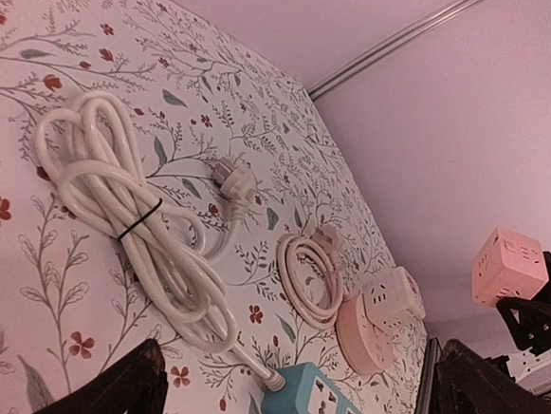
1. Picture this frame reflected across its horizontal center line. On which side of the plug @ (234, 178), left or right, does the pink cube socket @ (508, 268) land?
right
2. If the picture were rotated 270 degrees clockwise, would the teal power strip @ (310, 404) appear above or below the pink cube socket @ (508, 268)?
below
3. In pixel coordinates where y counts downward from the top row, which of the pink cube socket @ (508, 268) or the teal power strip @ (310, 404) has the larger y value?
the teal power strip
